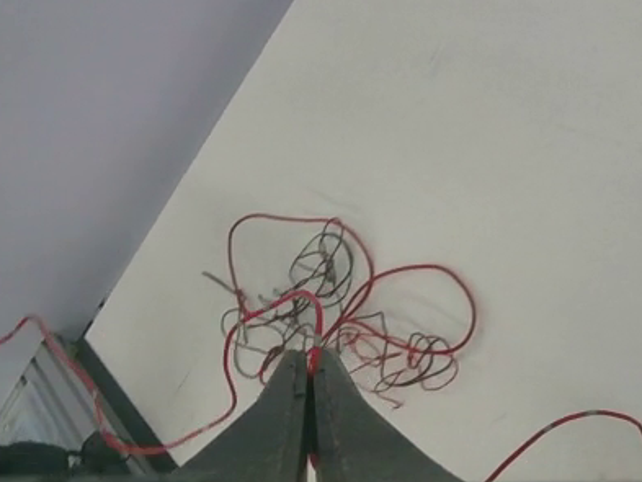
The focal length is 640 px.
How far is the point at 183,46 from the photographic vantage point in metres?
0.83

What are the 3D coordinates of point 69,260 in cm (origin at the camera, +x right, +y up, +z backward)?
(-33.6, -2.7, -84.8)

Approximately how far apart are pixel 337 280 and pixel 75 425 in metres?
0.39

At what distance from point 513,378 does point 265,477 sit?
414 millimetres

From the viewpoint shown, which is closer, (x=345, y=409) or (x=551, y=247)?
(x=345, y=409)

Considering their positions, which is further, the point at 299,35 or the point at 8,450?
the point at 299,35

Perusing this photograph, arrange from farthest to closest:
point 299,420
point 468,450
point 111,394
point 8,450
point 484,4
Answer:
point 111,394 > point 484,4 > point 8,450 > point 468,450 > point 299,420

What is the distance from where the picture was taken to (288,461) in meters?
0.08

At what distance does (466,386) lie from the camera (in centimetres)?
47.5

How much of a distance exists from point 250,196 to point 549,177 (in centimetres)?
33.5

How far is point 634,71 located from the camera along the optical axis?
49.7 centimetres

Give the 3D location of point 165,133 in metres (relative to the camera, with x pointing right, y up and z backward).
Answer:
(-0.208, 0.143, -0.863)

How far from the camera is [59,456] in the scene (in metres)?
0.57

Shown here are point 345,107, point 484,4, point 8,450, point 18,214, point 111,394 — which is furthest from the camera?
point 18,214

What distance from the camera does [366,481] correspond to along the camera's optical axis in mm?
72

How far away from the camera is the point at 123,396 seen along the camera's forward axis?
0.71 m

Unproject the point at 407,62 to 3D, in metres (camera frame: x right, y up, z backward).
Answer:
(0.087, 0.177, -0.652)

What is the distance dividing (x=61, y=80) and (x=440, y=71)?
44.0 centimetres

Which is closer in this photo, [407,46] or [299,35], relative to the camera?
[407,46]

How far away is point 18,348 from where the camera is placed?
851 mm

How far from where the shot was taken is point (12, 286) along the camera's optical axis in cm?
81.2

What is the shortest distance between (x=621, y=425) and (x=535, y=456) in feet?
0.20

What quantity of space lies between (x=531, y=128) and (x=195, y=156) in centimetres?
50.9
